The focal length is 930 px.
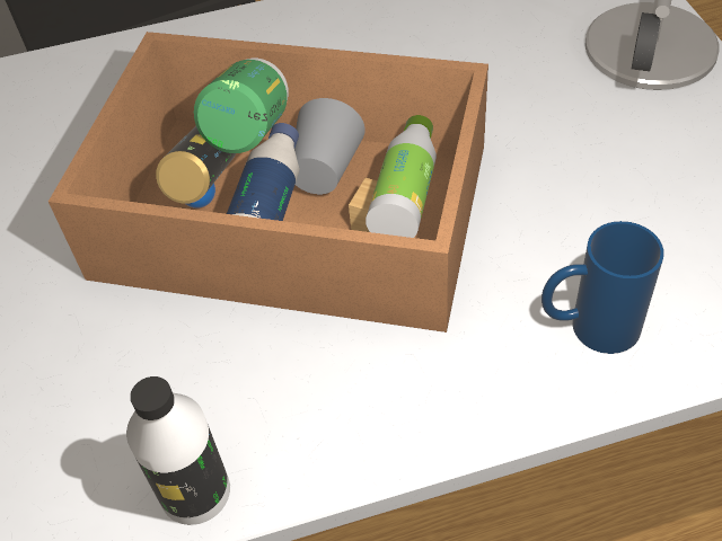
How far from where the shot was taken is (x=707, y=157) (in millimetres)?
1029

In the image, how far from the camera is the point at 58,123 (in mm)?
1132

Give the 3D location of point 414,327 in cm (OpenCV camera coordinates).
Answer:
(5.2, 5.6, 91.0)

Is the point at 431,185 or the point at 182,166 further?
the point at 431,185

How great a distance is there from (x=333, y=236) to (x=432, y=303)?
0.12 m

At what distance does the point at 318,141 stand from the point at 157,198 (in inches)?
7.81

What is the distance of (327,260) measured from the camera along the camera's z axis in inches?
33.76

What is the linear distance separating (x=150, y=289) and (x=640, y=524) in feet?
3.14

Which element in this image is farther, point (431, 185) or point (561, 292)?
point (431, 185)

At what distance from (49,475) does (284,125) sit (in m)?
0.41

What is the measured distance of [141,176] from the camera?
1044mm

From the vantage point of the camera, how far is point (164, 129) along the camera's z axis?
1.09 meters

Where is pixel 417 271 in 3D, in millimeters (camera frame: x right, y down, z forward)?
(51, 0, 840)

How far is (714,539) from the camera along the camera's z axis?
1.49 meters

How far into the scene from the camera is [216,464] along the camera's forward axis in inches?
30.08

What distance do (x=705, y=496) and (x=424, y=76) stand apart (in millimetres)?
950

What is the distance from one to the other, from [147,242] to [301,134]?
20.9cm

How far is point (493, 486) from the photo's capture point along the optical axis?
1.58 meters

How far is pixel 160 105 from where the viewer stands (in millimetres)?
1069

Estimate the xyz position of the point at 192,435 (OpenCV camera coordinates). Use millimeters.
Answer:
(-129, 126, 713)
